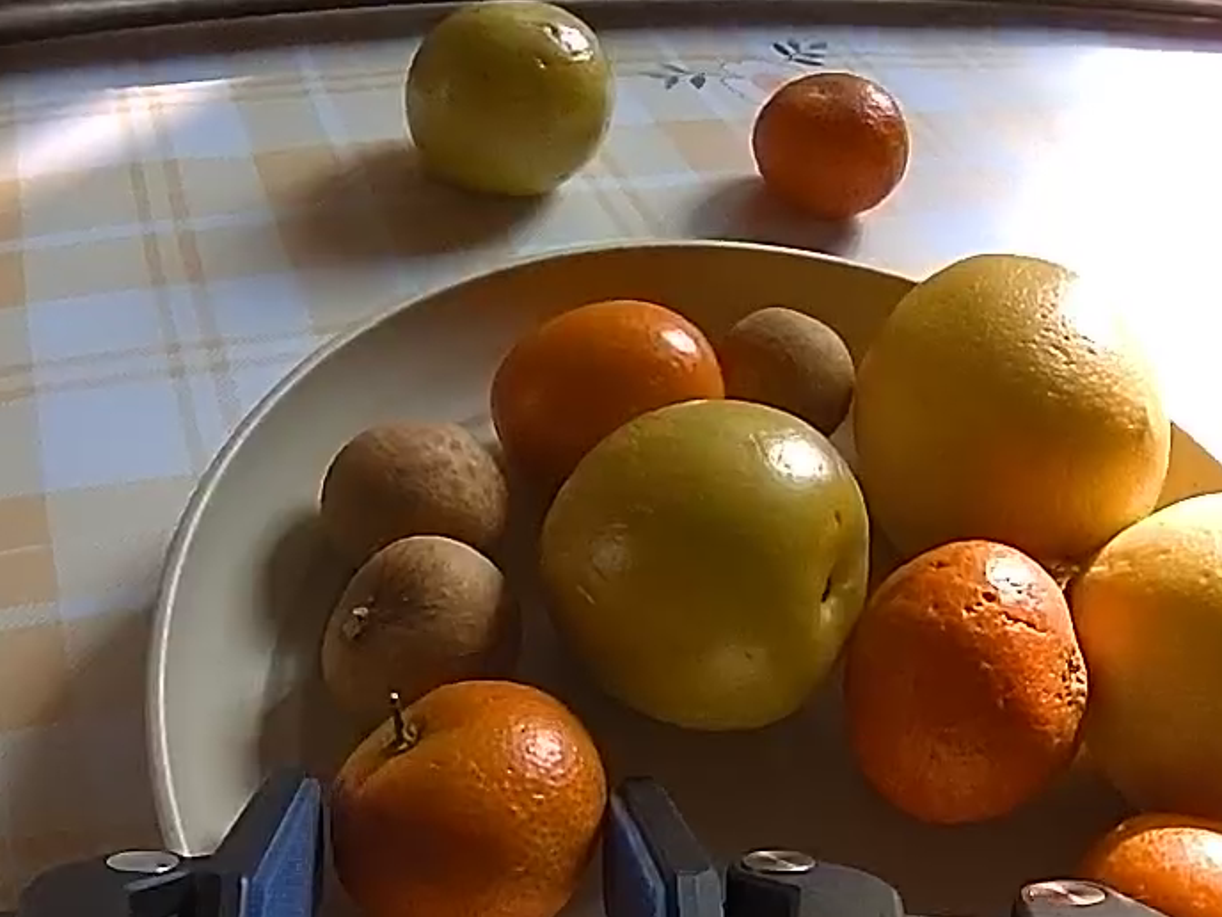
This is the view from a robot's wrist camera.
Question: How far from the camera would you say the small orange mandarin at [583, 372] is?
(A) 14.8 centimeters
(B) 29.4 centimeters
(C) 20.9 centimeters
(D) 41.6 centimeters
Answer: C

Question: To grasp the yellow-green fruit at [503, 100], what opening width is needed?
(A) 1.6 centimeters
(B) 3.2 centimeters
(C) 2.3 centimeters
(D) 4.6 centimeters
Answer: D

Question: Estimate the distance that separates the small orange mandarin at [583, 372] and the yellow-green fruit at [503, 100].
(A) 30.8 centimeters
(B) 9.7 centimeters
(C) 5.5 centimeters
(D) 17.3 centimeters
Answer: B

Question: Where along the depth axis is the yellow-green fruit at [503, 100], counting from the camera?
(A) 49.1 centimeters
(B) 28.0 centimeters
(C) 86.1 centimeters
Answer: B

